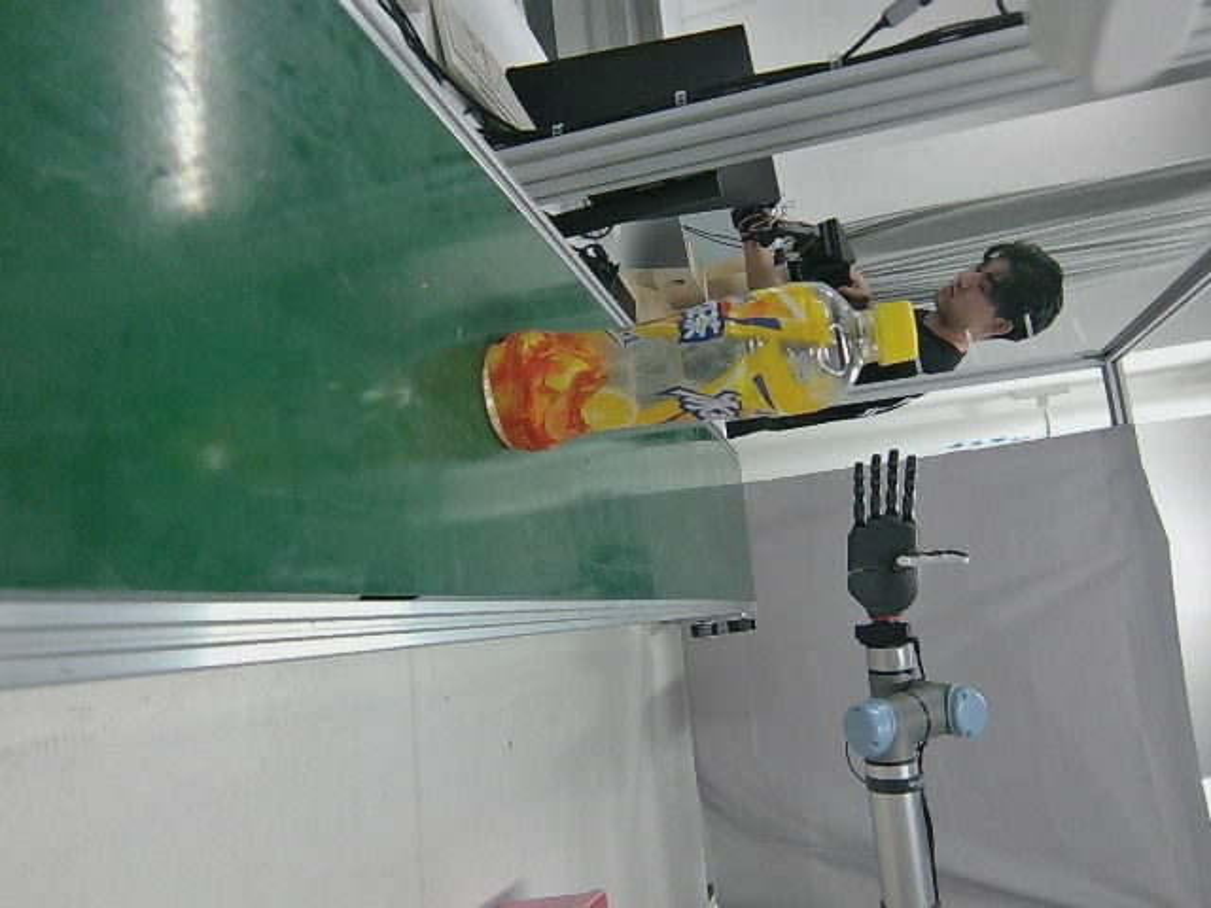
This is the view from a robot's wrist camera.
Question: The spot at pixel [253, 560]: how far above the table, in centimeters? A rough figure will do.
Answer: 0

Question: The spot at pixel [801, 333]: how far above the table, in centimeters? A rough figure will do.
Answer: 17

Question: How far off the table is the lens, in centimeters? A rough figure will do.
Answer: 17

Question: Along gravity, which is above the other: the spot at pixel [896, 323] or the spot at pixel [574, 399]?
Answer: spot at pixel [896, 323]

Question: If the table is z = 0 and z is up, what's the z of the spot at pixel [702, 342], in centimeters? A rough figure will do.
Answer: 12

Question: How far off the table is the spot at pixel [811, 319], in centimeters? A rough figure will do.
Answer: 17

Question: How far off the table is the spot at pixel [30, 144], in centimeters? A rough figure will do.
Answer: 0

